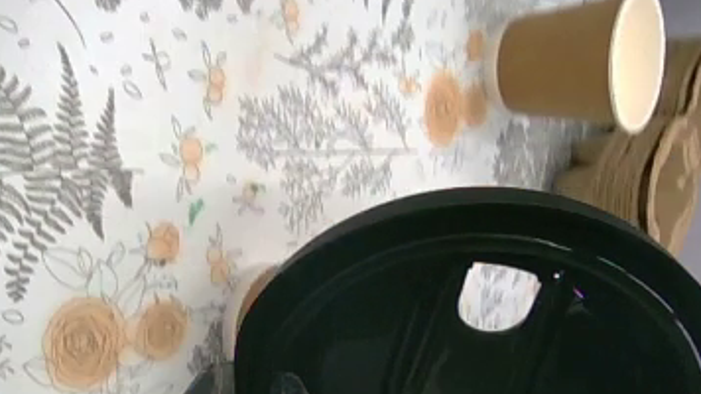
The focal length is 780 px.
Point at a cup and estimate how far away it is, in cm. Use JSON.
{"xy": [585, 60], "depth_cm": 46.2}
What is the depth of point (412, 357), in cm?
15.1
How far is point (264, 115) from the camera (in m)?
0.381
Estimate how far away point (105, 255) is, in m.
0.326
